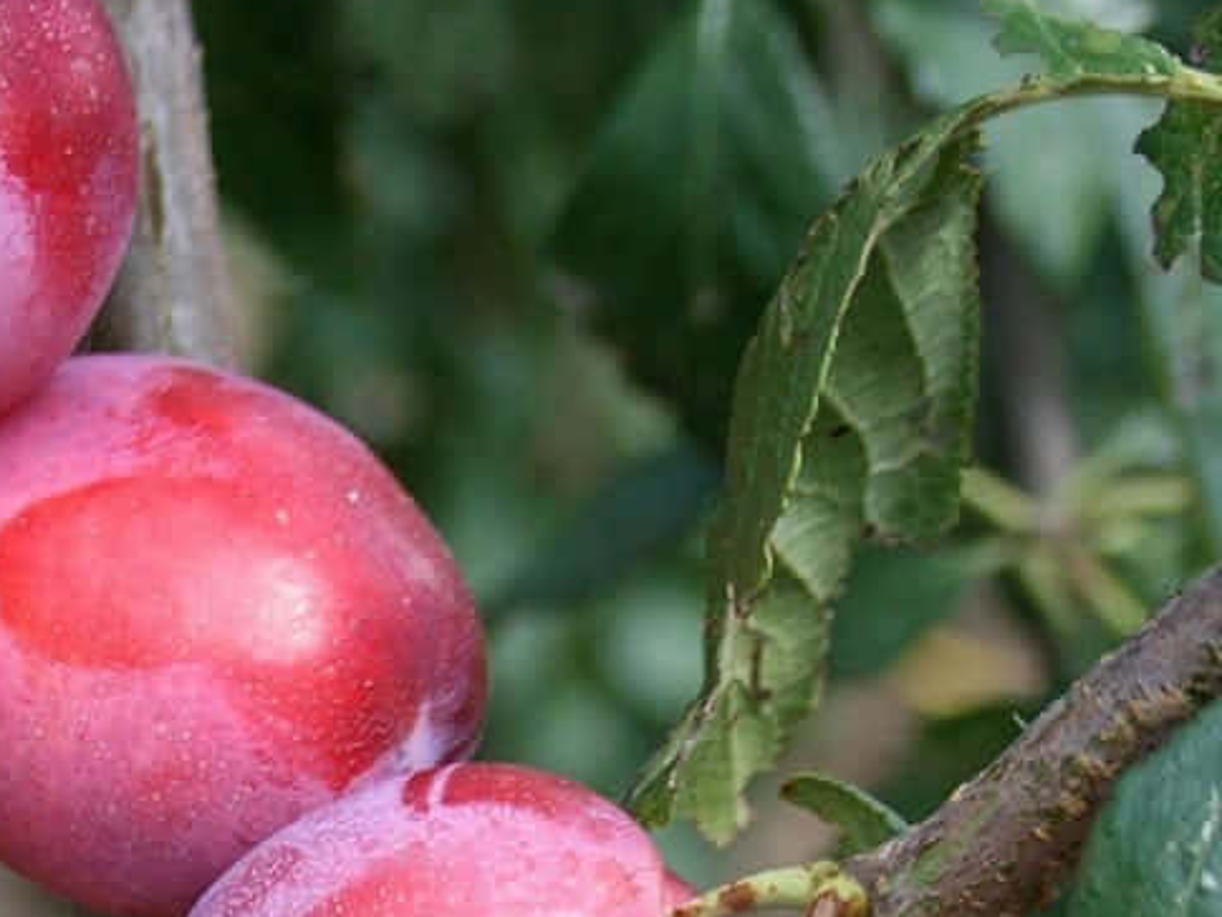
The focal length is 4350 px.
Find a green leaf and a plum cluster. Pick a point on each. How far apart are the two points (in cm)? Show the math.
Green leaf: pixel (829, 458), depth: about 32.1 cm
Plum cluster: pixel (114, 749), depth: about 30.5 cm
Gap across the image: about 5.7 cm
Depth gap = 32.1 - 30.5 = 1.6 cm
Distance = sqrt(gap across the image^2 + depth gap^2) = sqrt(5.7^2 + 1.6^2) = 5.9 cm
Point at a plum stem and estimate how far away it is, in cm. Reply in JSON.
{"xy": [773, 898], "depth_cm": 27.8}
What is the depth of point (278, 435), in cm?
31.5
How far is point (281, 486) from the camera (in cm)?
31.2
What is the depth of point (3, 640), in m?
0.308
